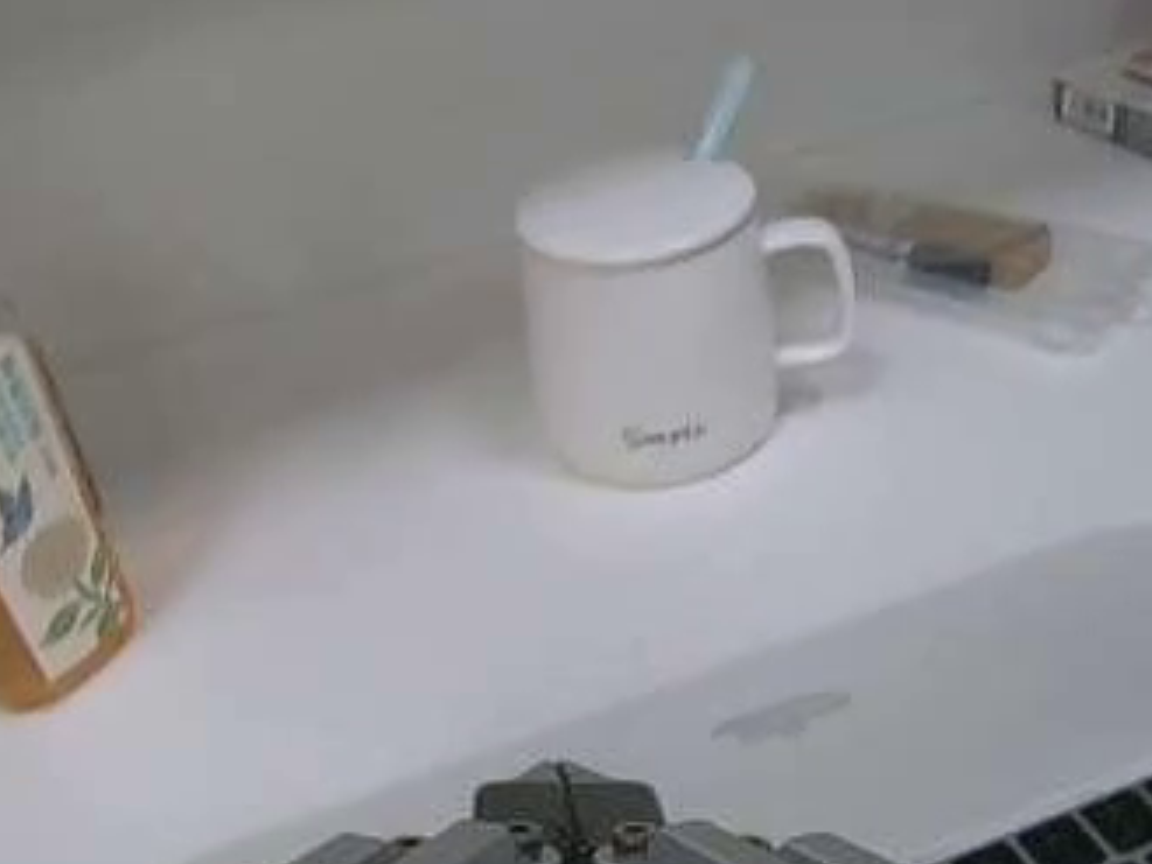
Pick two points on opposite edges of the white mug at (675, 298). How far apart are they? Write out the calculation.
Actual size ≈ 10.9 cm
Edge pixels: (531, 377), (820, 220)
Size in the image = √((820 - 531)² + (377 - 220)²) = 329 px
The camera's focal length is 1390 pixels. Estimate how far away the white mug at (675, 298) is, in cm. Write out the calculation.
Depth = focal length · actual size / size in the image = 1390 · 10.9 / 329 = 46.1 cm
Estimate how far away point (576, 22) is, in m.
0.59
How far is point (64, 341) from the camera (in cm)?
59.4
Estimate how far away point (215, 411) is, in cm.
55.0
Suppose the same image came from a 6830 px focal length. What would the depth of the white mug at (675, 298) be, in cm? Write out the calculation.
Depth = focal length · actual size / size in the image = 6830 · 10.9 / 329 = 226.3 cm
